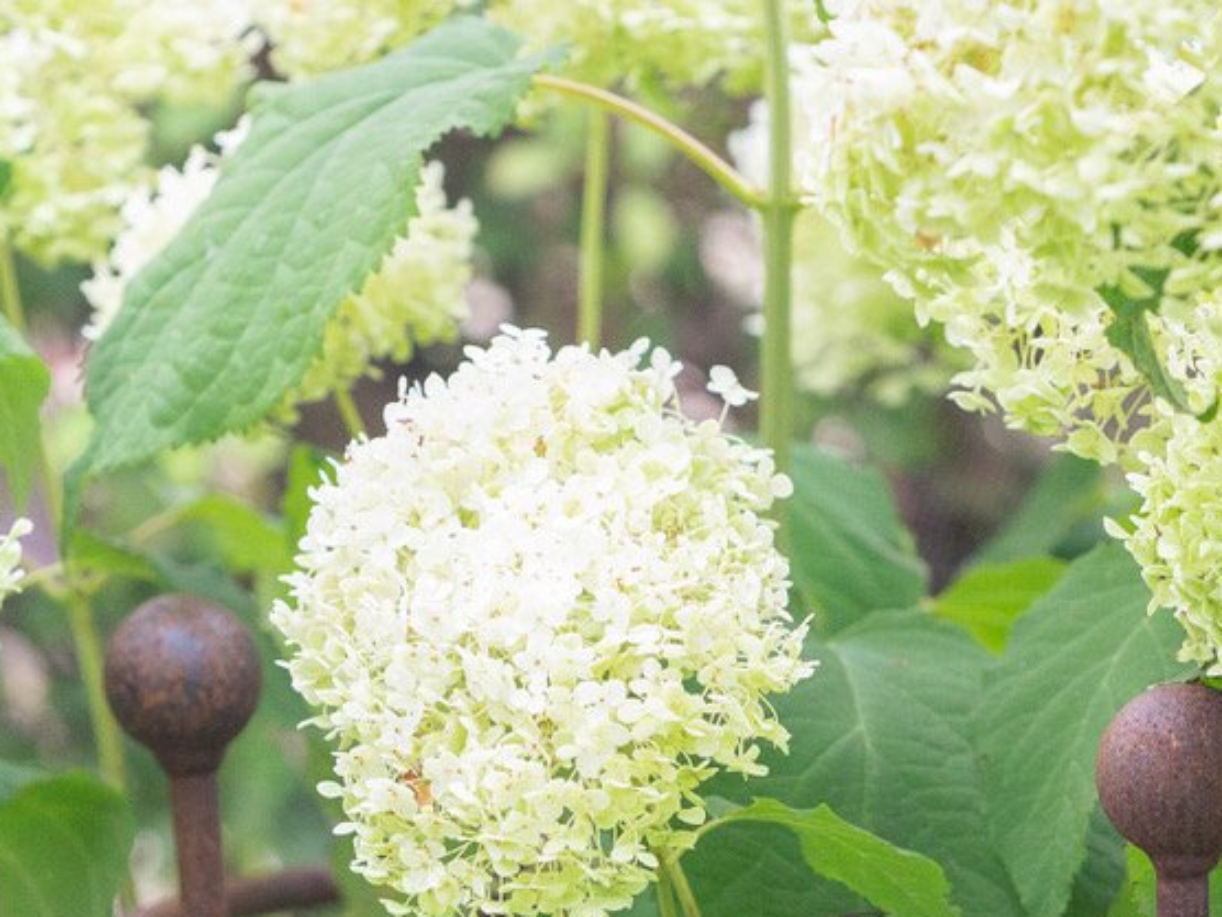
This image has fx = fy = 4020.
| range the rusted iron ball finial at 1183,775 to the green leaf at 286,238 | 12.5 inches |
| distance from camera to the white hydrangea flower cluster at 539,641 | 35.3 inches |
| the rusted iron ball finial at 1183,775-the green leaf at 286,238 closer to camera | The rusted iron ball finial |
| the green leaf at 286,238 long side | 6.3 inches |
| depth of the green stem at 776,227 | 44.2 inches |
